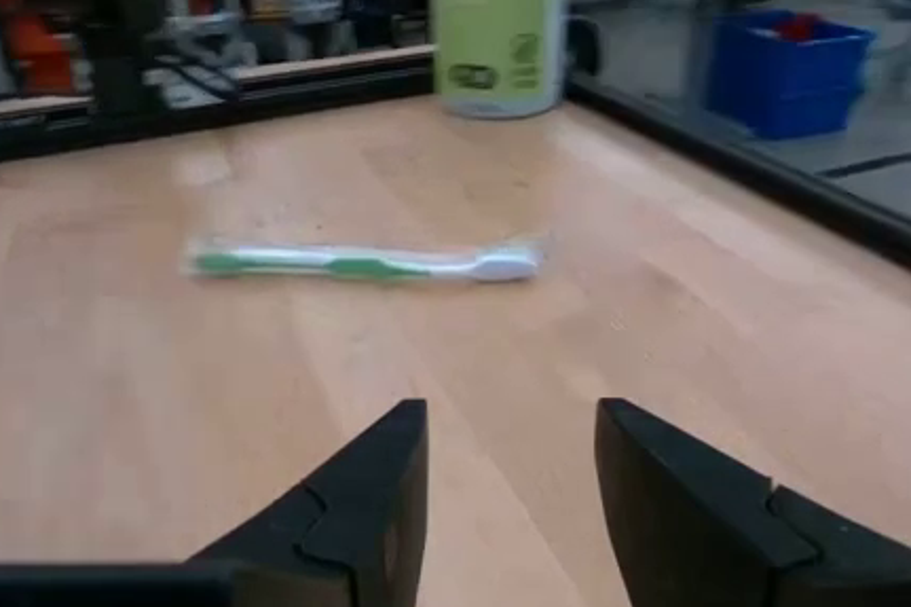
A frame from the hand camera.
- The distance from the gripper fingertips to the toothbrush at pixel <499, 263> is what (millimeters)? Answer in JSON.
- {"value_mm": 255}
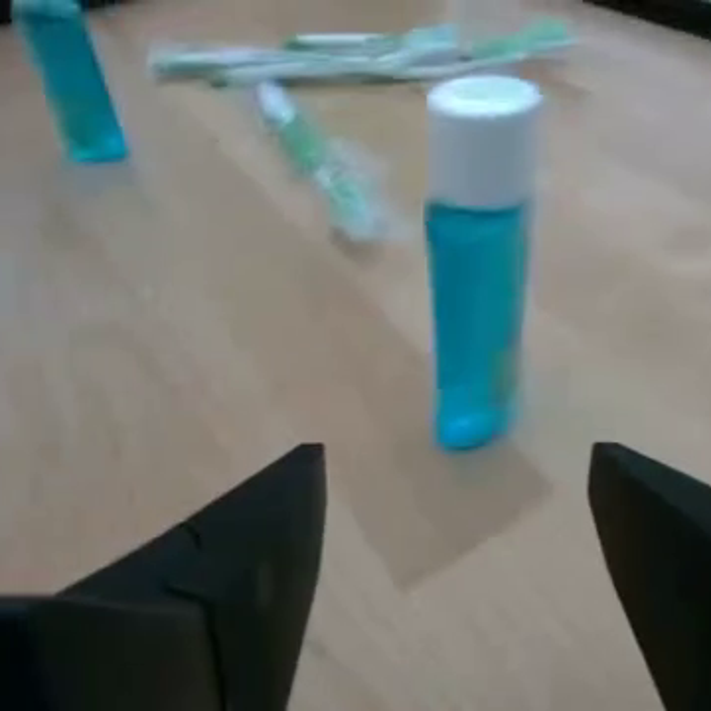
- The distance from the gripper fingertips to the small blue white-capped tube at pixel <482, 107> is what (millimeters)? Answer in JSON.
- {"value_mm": 66}
